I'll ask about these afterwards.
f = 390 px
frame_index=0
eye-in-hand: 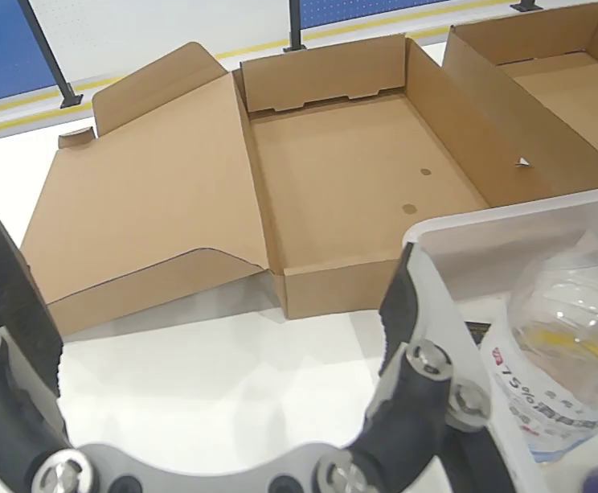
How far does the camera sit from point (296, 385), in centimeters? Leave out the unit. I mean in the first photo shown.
29.2

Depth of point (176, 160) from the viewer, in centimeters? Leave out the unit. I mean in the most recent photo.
38.2

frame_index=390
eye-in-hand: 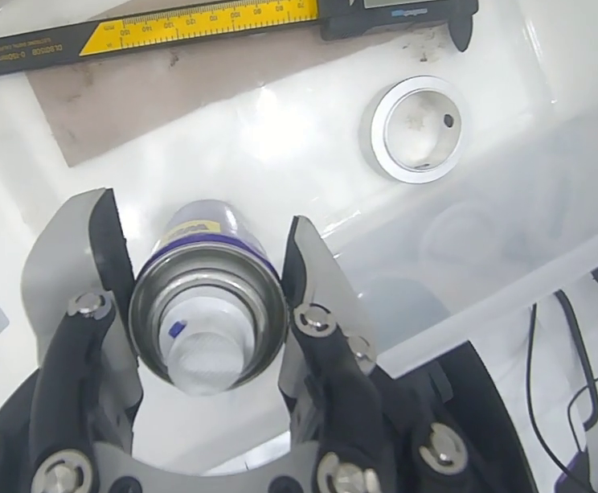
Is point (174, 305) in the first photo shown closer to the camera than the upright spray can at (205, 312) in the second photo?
No.

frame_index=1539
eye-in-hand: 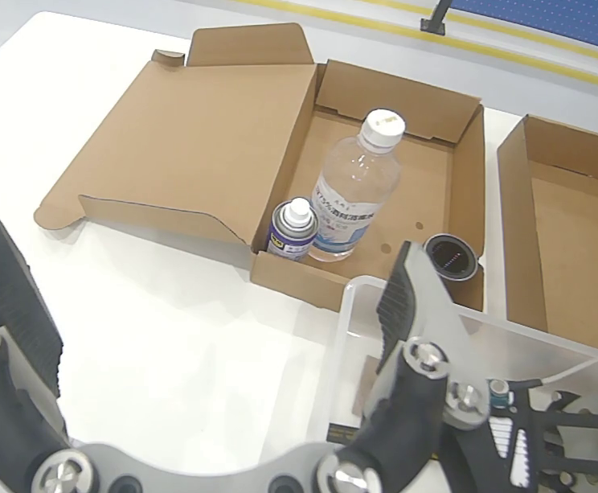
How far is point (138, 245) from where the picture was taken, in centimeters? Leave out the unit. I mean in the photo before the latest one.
18.2

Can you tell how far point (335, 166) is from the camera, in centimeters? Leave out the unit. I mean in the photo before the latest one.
19.9

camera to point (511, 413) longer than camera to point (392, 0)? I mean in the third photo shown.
No.

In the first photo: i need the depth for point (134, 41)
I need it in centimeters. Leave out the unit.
207.9

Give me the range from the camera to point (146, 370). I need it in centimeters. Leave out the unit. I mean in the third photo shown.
35.7

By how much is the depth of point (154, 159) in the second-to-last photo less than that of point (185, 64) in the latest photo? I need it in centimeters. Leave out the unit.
38.7

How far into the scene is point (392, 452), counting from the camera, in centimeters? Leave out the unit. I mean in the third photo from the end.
7.6

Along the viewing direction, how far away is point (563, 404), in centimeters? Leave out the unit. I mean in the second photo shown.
77.8

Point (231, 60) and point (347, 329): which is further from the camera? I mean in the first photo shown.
point (231, 60)

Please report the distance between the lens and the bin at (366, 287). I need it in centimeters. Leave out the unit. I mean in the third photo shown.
34.7

